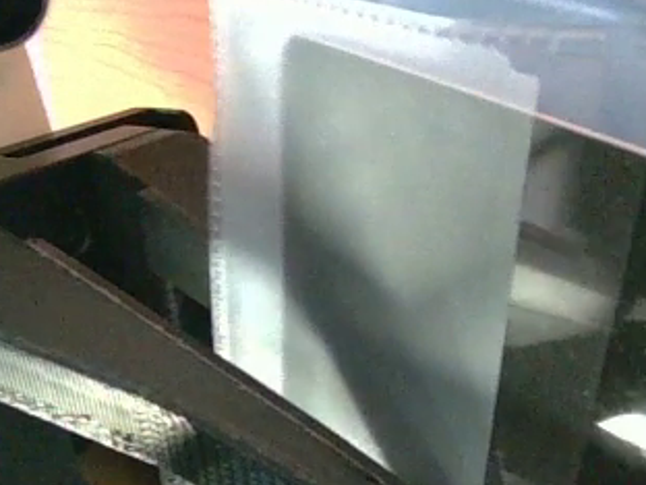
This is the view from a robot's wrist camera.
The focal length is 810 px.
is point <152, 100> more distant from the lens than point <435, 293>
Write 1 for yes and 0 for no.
1
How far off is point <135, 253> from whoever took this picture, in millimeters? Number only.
127
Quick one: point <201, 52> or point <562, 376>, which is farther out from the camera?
point <201, 52>
